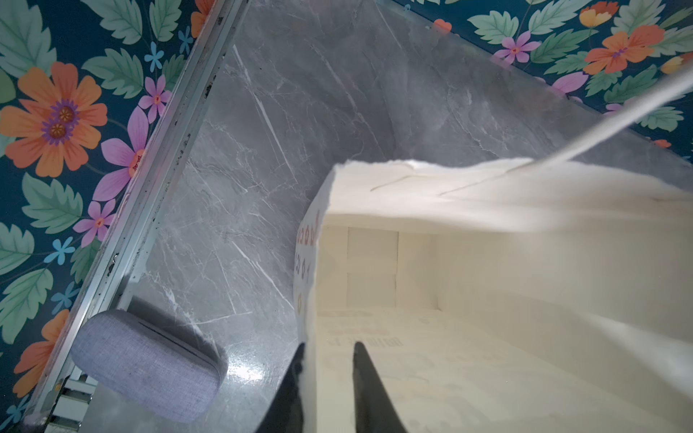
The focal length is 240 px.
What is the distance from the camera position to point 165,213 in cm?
31.0

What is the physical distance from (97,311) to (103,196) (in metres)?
0.143

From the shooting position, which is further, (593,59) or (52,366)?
(593,59)

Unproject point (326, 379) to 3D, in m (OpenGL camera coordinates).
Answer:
(-0.004, -0.096, -0.155)

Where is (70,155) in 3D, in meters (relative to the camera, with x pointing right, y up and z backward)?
(-0.278, 0.064, -0.257)

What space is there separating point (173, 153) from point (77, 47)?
0.126 m

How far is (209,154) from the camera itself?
0.325 metres

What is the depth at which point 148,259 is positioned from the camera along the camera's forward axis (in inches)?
11.87

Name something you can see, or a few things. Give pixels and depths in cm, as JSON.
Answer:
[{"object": "grey fabric case", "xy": [150, 367], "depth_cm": 25.9}]

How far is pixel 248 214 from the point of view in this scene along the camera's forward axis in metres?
0.326

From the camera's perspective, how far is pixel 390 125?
0.373 m

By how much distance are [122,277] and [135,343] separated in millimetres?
92

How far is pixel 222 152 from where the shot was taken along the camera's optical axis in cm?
32.8

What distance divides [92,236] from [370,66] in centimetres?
45.2

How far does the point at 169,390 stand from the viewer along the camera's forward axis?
261mm

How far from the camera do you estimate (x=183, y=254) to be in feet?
1.013

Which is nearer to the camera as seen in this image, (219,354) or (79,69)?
(79,69)

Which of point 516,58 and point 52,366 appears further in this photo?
point 516,58
